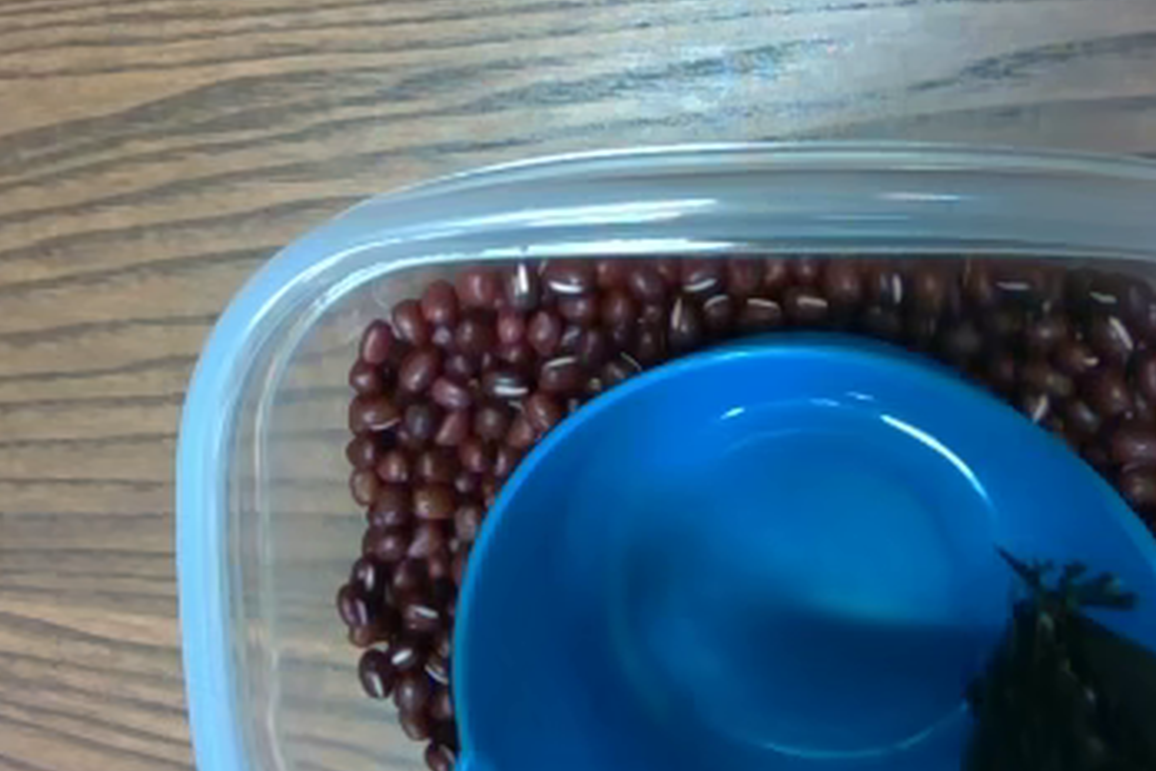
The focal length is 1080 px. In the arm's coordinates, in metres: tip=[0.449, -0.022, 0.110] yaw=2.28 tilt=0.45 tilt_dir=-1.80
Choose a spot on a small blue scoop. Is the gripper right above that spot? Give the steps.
Small blue scoop: pixel (742, 589)
Where the gripper would land: (575, 497)
Gap right in the image ~ 0.020 m
Gap up in the image ~ -0.016 m
Image right, in the arm's axes = (cos(yaw), sin(yaw)) = (cos(2.28), sin(2.28)) = (-0.651, 0.759)
Image up, in the arm's axes = (-sin(yaw), cos(yaw)) = (-0.759, -0.651)
Move = gap right * image right + gap up * image up = 0.020 * (-0.651, 0.759) + (-0.016) * (-0.759, -0.651) = (-0.001, 0.026) m
Target = tip + move = (0.449, -0.022) + (-0.001, 0.026) = (0.448, 0.004) m
Length of the move = sqrt((-0.001)**2 + 0.026**2) = 0.026 m
Lined up (within 0.02 m)? 0.026 >= 0.02, so no
